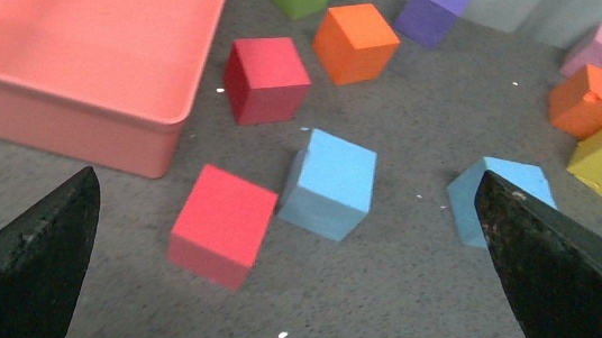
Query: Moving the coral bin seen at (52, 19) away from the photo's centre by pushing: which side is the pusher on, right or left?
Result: right
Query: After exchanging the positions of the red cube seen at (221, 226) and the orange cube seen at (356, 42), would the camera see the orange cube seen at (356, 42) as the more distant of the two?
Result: no
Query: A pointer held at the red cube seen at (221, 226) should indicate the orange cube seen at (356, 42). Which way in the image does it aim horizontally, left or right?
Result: right
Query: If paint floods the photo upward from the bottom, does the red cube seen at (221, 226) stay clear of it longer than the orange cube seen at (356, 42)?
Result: no
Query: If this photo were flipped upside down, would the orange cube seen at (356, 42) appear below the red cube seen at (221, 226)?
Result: yes
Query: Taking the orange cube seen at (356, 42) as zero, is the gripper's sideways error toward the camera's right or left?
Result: left
